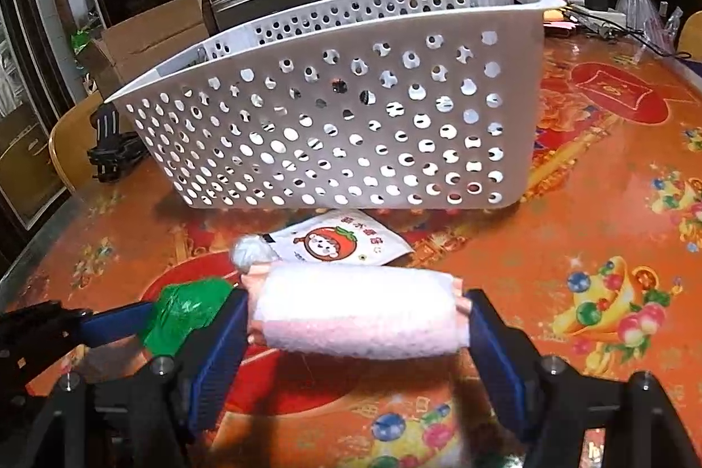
Query: Can you tell how far the pink rolled towel near x=360, y=311 is from the camera?
A) 7.2 centimeters
B) 10.5 centimeters
Result: B)
Query: Looking at the picture, what's the actual width of the pink rolled towel near x=360, y=311?
A) 3.1 centimeters
B) 4.4 centimeters
Result: A)
